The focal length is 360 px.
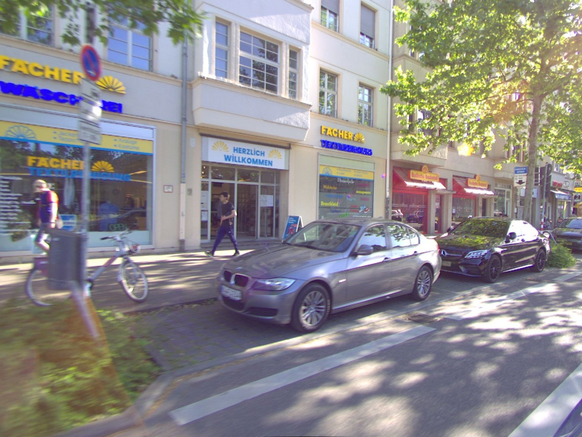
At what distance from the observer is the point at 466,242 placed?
8.29 m

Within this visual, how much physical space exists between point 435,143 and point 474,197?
1070 cm

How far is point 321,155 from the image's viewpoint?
46.9 ft

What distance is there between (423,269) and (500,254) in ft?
10.1

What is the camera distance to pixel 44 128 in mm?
8836

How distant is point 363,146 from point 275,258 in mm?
11872

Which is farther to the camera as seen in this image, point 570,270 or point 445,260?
point 570,270

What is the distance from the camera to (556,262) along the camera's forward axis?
425 inches

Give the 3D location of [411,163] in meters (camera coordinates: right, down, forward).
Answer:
(6.17, -2.71, 18.15)

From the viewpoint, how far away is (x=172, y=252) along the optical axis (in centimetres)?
1055

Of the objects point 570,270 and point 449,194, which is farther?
point 449,194

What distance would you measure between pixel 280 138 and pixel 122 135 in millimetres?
5285

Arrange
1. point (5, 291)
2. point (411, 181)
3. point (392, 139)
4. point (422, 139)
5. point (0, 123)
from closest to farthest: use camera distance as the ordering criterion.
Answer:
1. point (5, 291)
2. point (0, 123)
3. point (422, 139)
4. point (392, 139)
5. point (411, 181)

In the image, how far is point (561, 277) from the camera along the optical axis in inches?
342

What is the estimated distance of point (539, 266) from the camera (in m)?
9.67

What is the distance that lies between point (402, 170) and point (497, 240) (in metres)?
9.65

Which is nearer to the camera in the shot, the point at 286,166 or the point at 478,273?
the point at 478,273

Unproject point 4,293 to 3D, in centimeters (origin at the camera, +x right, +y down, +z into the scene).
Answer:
(-455, 115, 600)

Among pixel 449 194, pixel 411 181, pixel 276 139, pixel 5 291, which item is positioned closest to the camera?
pixel 5 291

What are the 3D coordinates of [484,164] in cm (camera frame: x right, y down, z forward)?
(1261, -340, 2293)

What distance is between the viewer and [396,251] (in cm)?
581

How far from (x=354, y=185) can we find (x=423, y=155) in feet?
12.2

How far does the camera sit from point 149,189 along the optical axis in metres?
10.7
